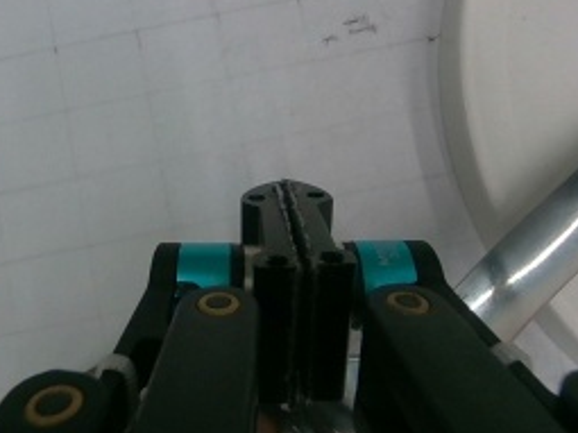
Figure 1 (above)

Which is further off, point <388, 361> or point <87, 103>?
Point <87, 103>.

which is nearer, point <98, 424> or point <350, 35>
Point <98, 424>.

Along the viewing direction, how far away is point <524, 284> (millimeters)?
Around 116 millimetres.

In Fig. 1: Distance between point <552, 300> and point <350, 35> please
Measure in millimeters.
Around 87 millimetres.

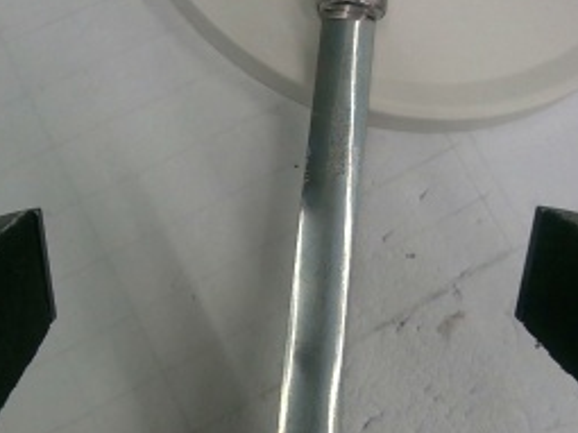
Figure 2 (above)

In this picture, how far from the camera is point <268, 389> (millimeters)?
Around 152 millimetres.

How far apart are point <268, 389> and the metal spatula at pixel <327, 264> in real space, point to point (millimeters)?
Around 43 millimetres.

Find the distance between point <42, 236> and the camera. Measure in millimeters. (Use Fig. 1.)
Around 130 millimetres.

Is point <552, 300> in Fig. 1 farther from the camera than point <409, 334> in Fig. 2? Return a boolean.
False

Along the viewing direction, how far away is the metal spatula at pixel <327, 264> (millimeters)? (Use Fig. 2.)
Around 146 millimetres.

